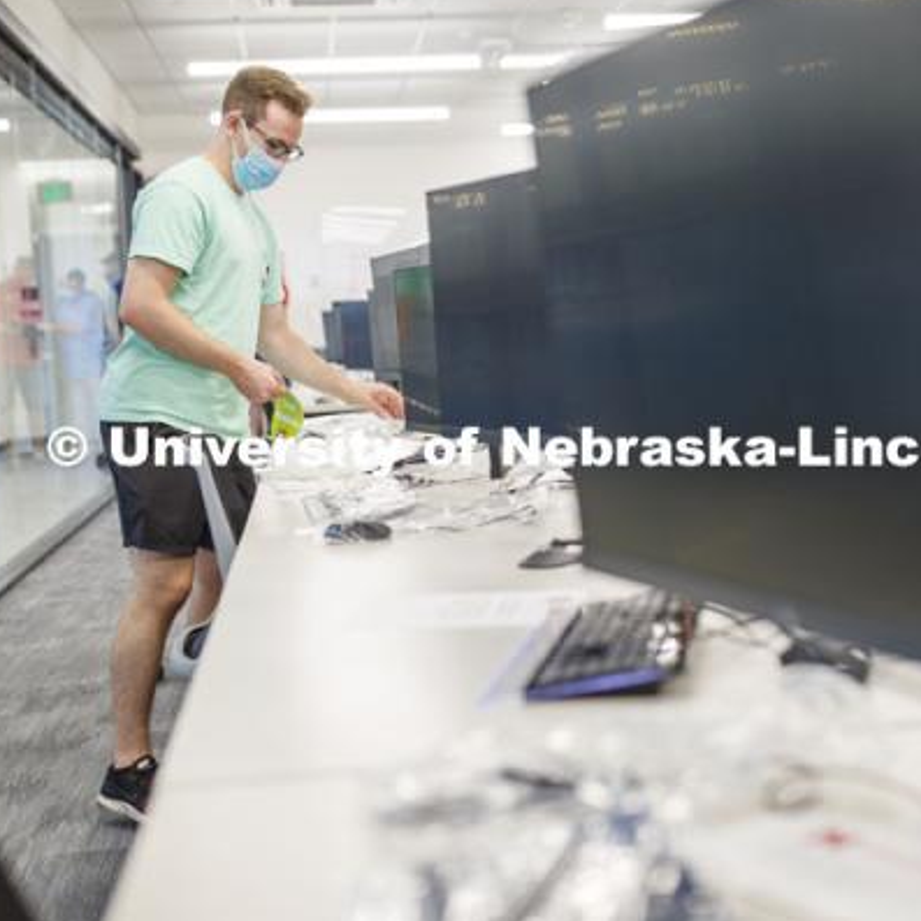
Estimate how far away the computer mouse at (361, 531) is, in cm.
174.4
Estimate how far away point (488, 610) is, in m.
1.281
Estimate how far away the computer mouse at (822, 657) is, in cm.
101.4
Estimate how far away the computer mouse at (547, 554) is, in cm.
151.8
